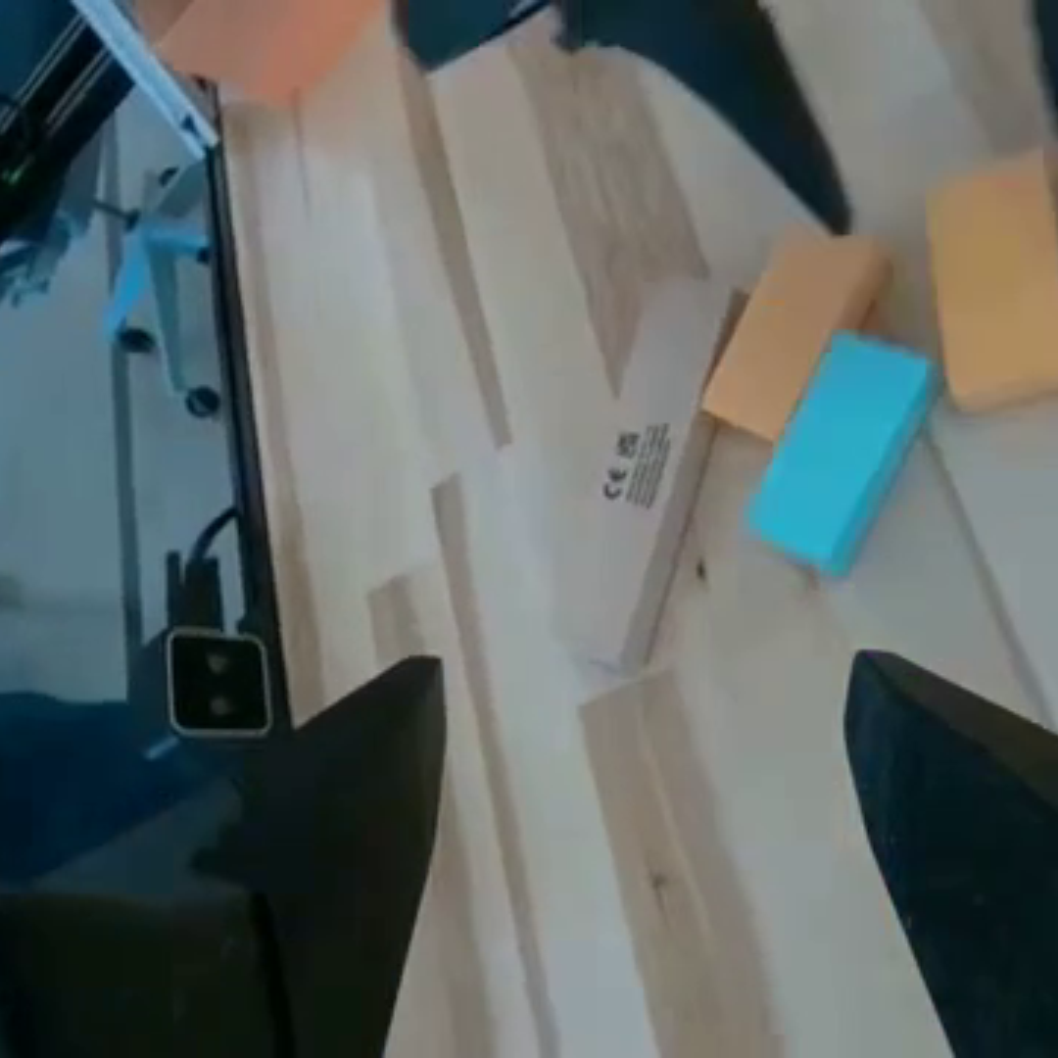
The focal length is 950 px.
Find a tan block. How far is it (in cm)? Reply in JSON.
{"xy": [1003, 298], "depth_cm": 23.8}
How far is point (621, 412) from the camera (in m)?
0.30
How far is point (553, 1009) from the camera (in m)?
0.30
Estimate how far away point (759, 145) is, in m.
0.21
